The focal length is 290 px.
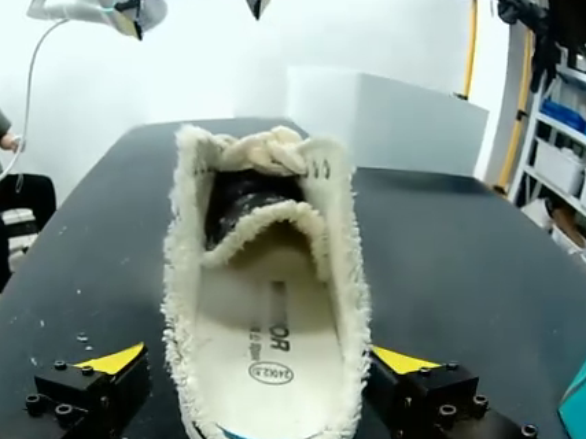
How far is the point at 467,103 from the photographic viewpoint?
40.5 centimetres

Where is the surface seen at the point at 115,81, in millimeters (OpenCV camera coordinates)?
(-873, -743, 1170)

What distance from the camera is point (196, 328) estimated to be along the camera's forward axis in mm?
103

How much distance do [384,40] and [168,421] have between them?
185.0cm

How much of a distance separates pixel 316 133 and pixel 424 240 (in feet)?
1.05

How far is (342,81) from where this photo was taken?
39.5 centimetres

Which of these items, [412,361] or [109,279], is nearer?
[412,361]

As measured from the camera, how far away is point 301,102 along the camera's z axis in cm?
57.6

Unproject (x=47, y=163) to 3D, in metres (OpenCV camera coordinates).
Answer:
(-1.419, -0.380, 1.236)

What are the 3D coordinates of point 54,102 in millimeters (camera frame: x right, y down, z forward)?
(-1255, -694, 1085)

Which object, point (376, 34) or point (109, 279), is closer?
point (109, 279)

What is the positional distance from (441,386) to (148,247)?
21.7 centimetres

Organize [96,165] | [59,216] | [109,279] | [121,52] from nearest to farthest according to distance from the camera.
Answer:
[109,279], [59,216], [96,165], [121,52]

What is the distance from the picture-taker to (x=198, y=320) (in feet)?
0.35

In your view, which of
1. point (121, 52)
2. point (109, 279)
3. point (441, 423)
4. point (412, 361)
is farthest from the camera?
point (121, 52)

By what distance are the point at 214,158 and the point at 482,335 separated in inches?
8.33

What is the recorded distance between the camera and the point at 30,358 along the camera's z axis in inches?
4.05

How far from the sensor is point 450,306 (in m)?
0.19

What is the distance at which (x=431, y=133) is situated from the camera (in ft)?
1.39

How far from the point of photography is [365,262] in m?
0.22

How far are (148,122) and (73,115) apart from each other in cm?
45.4

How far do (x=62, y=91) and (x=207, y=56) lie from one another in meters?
0.82

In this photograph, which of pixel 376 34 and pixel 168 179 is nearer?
pixel 168 179
